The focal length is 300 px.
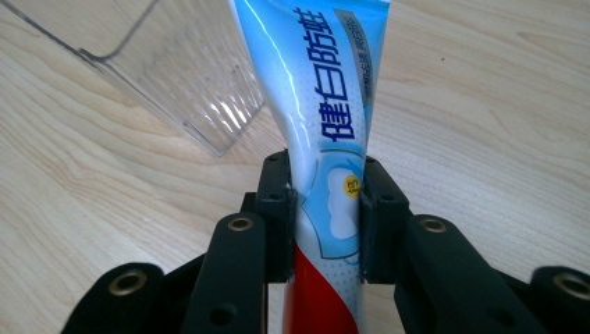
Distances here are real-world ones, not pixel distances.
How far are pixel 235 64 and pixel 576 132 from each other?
195 mm

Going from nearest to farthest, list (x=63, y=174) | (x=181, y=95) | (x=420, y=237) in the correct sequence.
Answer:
(x=420, y=237) → (x=181, y=95) → (x=63, y=174)

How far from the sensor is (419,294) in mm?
66

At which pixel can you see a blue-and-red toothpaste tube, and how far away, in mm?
(327, 124), 84 mm

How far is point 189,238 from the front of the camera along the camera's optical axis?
0.18 meters

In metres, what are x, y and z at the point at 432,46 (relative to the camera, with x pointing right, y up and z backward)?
(0.092, 0.081, -0.202)

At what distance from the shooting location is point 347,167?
84mm

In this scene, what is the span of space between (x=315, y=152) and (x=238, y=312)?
4.6 cm

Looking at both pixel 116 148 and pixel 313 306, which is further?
pixel 116 148

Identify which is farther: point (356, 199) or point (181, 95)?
point (181, 95)

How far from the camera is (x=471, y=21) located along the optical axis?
204mm

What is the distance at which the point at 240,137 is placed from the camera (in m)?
0.20

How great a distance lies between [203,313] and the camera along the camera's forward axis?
4.8 cm

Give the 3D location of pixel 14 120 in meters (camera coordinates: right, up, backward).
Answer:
(-0.215, 0.036, -0.231)

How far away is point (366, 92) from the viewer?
0.288ft

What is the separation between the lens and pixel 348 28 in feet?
0.29

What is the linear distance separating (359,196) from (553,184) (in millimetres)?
147

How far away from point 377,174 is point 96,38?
0.24m
